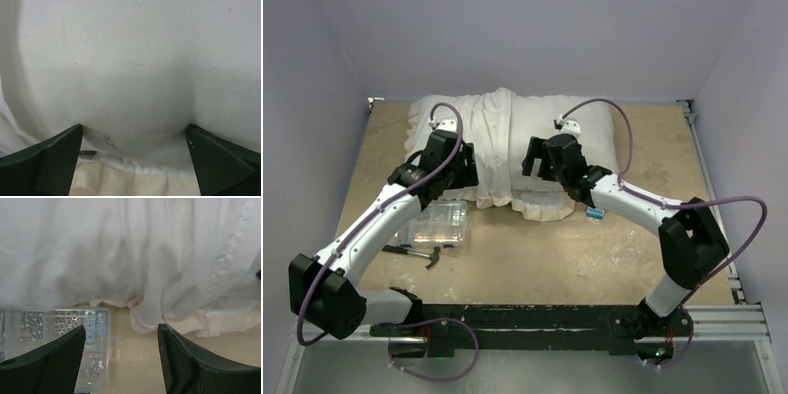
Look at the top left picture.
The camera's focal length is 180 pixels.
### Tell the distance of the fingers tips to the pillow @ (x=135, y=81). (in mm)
Something like 47 millimetres.

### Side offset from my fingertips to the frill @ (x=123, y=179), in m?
Best guess: 0.016 metres left.

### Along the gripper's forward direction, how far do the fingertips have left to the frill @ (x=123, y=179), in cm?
I'd say 0.7 centimetres.

